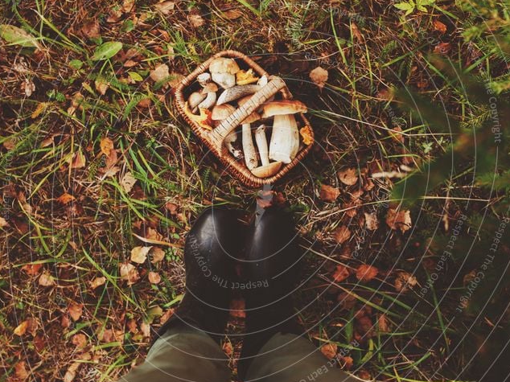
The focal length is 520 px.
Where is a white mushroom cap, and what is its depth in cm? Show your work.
Location: (283, 108)
Endpoints: (262, 108), (306, 106)
Size in the image = sqrt((306 - 262)^2 + (108 - 106)^2) = 44 px
Actual size: about 7.9 cm
Depth = focal length * actual size / size in the image = 520 * 7.9 / 44 = 93.4 cm
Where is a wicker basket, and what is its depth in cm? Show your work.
Location: (237, 118)
Endpoints: (200, 65), (281, 178)
Size in the image = sqrt((281 - 200)^2 + (178 - 65)^2) = 139 px
Actual size: about 25.5 cm
Depth = focal length * actual size / size in the image = 520 * 25.5 / 139 = 95.4 cm
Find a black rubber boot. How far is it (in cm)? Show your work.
Location: (269, 282)
Endpoints: (243, 379), (278, 208)
Size in the image = sqrt((278 - 243)^2 + (379 - 208)^2) = 175 px
Actual size: about 33.7 cm
Depth = focal length * actual size / size in the image = 520 * 33.7 / 175 = 100.1 cm
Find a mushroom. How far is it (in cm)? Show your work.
Location: (284, 138)
Endpoints: (282, 161), (285, 114)
Size in the image = sqrt((285 - 282)^2 + (161 - 114)^2) = 47 px
Actual size: about 8.6 cm
Depth = focal length * actual size / size in the image = 520 * 8.6 / 47 = 95.1 cm
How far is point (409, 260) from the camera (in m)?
1.012
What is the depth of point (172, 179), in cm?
102.4
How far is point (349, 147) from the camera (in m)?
1.018
